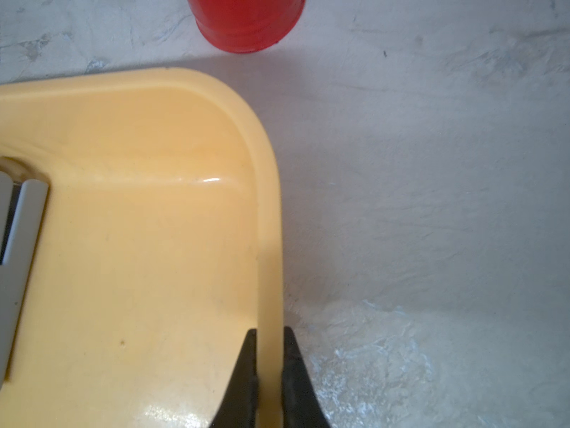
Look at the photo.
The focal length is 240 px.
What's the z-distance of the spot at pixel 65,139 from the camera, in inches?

Looks like 5.4 in.

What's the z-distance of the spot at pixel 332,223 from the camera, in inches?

Looks like 6.4 in.

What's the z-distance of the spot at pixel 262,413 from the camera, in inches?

Looks like 2.9 in.

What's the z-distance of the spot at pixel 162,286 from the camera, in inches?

Looks like 6.1 in.

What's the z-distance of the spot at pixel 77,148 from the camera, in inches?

Looks like 5.7 in.

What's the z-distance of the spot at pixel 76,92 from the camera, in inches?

Looks like 4.2 in.

